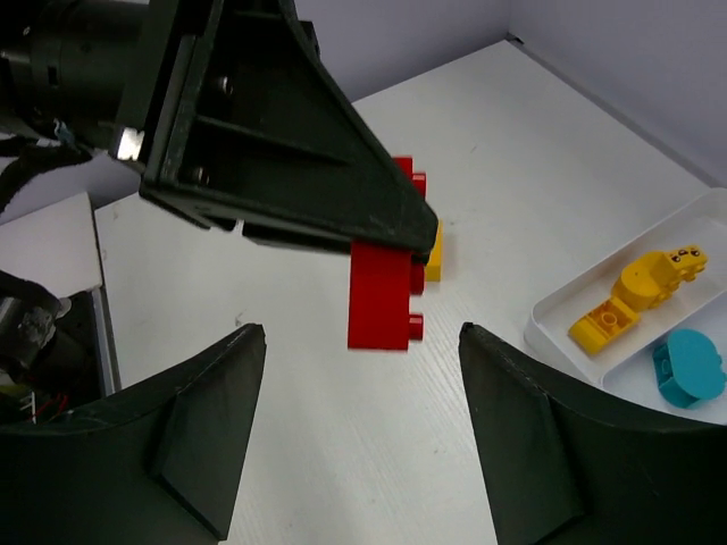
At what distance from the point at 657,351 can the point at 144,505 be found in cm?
45.4

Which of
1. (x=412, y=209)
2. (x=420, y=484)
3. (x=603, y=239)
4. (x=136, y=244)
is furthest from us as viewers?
(x=136, y=244)

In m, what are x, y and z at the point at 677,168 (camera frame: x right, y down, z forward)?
(0.387, -0.124, 0.538)

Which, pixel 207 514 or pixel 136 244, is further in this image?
pixel 136 244

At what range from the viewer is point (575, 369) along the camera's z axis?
38.3 centimetres

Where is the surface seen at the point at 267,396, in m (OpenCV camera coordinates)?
(-0.092, 0.126, 0.446)

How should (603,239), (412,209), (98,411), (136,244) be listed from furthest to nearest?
(136,244) > (603,239) > (412,209) > (98,411)

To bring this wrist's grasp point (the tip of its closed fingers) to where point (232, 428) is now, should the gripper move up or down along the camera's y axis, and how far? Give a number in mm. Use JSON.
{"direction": "down", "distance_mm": 20}

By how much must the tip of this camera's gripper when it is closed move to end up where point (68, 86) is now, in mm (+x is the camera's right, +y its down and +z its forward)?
(-101, -85, 4)

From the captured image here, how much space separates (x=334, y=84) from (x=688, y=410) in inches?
16.62

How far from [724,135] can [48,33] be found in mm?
623

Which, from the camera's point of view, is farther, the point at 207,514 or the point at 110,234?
the point at 110,234

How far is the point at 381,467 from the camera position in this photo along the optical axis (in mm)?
395

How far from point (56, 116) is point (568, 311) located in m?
0.44

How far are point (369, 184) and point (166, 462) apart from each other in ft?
0.31

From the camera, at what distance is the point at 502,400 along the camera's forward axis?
0.10 m

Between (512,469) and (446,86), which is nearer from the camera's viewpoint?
(512,469)

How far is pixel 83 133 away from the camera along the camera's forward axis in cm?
16.4

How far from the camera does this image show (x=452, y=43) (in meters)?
0.74

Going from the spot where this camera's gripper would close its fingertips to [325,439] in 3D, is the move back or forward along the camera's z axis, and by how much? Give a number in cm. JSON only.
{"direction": "forward", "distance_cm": 26.6}

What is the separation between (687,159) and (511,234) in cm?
24.6

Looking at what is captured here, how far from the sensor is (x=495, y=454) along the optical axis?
0.11 metres

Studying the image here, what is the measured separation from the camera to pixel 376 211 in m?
0.14

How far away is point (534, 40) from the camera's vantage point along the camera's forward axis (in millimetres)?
708

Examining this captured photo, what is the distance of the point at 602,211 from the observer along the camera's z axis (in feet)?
1.69

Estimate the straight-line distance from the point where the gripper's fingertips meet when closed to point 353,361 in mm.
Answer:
314

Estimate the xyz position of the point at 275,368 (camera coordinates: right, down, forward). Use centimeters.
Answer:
(-8.7, 10.1, 46.2)
